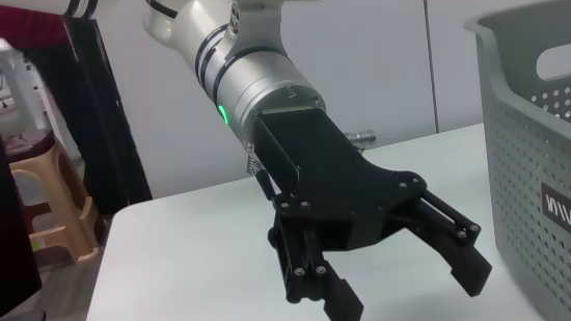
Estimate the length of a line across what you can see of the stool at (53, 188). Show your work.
Real span ≈ 48.8 cm
Edges: (37, 130), (74, 261)
Span in the image = √((74 - 37)² + (261 - 130)²) = 136 px
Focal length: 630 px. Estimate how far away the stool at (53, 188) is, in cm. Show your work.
Depth = focal length · real span / span in the image = 630 · 48.8 / 136 = 226.1 cm
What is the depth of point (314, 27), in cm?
75.9
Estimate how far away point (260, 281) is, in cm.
55.5
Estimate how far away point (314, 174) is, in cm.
34.8
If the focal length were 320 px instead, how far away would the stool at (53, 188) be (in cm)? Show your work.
Depth = focal length · real span / span in the image = 320 · 48.8 / 136 = 114.8 cm
